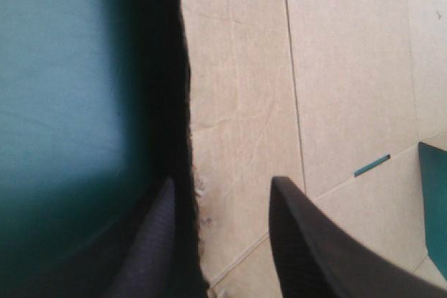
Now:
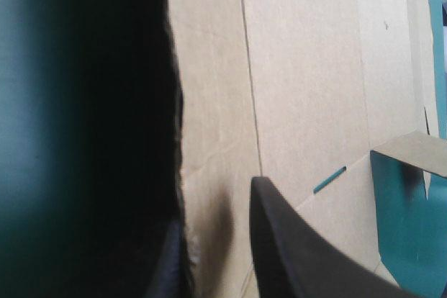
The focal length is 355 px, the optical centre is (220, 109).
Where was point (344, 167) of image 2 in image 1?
[388, 155]
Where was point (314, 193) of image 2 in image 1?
[355, 176]
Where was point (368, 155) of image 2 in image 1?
[415, 146]
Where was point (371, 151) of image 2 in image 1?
[420, 142]
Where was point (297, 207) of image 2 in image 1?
[337, 187]
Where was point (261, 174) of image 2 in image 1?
[300, 149]
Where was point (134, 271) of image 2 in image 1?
on the gripper
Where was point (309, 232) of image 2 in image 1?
on the gripper
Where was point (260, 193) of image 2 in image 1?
on the gripper
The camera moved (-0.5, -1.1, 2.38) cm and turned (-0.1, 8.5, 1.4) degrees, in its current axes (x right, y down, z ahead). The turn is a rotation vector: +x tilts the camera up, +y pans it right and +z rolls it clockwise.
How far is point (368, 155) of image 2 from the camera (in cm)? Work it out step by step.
Match in image 1: (415, 146)
Lens distortion: small
Corrected for the turn = (415, 146) rotated by (0.1, -8.5, -1.4) degrees = (352, 139)
Parallax in x = 352 - 368 = -16 px
Pixels from centre = 352 - 220 = 132 px
Depth = (focal length * move right - pixels from centre * move ahead) / parallax = (355 * (-0.5) - 132 * 2.38) / (-16) = (-177.5 - 314.16) / (-16) = -491.66 / (-16) = 30.7 cm
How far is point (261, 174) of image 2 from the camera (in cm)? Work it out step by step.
Match in image 1: (300, 149)
Lens distortion: small
Corrected for the turn = (300, 149) rotated by (0.1, -8.5, -1.4) degrees = (247, 146)
Parallax in y = 146 - 174 = -28 px
Pixels from centre = 146 - 109 = 37 px
Depth = (focal length * move down - pixels from centre * move ahead) / parallax = (355 * (-1.1) - 37 * 2.38) / (-28) = (-390.5 - 88.06) / (-28) = -478.56 / (-28) = 17.1 cm
